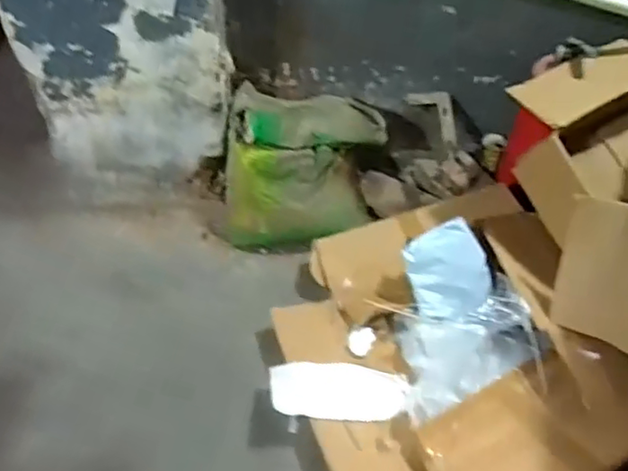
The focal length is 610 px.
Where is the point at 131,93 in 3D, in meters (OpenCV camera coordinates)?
(-0.348, -0.272, 1.157)

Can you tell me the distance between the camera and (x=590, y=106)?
1.031 meters

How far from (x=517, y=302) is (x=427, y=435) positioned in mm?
277

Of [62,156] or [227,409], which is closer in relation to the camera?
[227,409]

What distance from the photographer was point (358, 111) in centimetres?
123.9

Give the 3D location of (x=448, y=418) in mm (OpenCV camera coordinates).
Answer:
(221, 300, 998)

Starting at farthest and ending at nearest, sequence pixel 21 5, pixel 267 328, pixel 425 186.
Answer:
pixel 425 186
pixel 267 328
pixel 21 5

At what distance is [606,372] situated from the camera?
0.964 metres

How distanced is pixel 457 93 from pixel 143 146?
0.693 meters

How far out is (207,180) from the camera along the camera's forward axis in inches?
53.04

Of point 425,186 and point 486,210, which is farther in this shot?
point 425,186

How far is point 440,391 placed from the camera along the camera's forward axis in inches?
41.37

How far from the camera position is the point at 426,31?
48.76 inches

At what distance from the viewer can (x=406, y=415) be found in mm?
1025

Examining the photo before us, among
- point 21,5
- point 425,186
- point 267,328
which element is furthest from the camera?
point 425,186

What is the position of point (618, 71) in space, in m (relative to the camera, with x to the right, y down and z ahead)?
(0.554, -0.298, 1.109)

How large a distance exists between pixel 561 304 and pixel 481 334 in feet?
0.466

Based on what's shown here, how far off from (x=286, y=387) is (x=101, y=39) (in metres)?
0.692

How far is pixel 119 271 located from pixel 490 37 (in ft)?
3.146

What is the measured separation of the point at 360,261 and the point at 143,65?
1.824 feet

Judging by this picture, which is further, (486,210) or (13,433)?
(486,210)

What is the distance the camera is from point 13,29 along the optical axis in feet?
3.403

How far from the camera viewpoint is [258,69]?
124.1 centimetres
